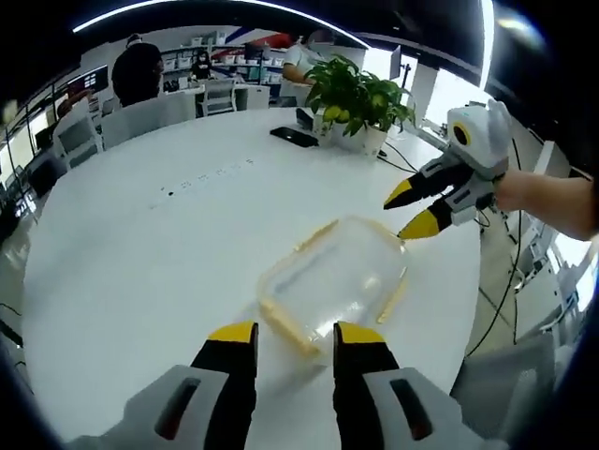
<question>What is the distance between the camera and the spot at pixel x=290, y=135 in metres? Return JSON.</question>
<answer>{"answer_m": 0.615}</answer>
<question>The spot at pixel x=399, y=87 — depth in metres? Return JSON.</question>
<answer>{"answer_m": 0.427}</answer>
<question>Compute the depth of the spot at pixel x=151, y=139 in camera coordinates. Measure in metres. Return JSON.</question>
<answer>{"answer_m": 0.544}</answer>
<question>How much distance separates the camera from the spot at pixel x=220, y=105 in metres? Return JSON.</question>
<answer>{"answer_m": 2.272}</answer>
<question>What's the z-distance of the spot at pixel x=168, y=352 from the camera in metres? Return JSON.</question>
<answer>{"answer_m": 0.153}</answer>
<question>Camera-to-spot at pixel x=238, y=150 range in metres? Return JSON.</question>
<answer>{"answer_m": 0.498}</answer>
